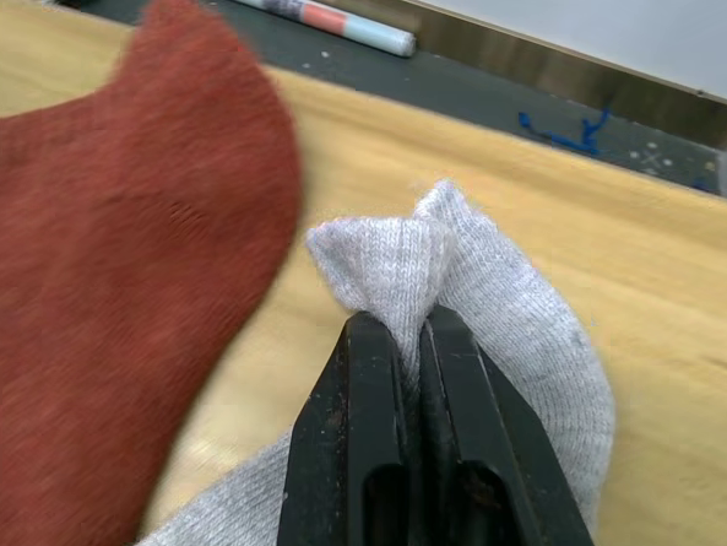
<question>closest to cam between pixel (x=690, y=107) and the light grey sock at (x=502, y=306)? Reply in plain English.</question>
<answer>The light grey sock at (x=502, y=306) is nearer.</answer>
<question>What's the camera's distance to pixel (x=133, y=344), in inches? Reply in plain English.</question>
<answer>The depth is 3.7 in.</answer>
<question>Give an estimate of the distance between pixel (x=3, y=200) and pixel (x=494, y=319). (in inches) Reply in plain English.</question>
<answer>Close to 4.5 in.</answer>
